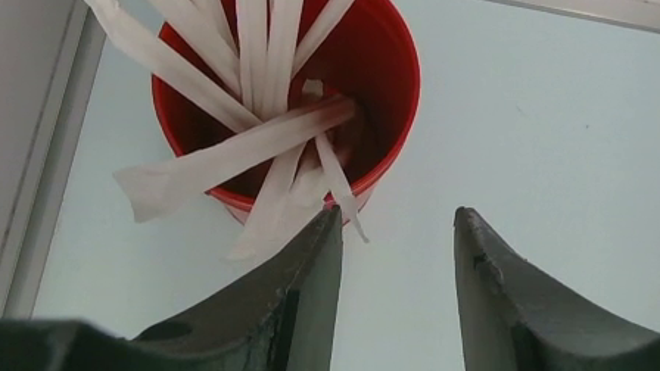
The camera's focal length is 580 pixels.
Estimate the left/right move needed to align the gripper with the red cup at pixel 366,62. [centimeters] It's 1.7 centimeters left.
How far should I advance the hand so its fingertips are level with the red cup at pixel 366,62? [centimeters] That'd be 14.5 centimeters.
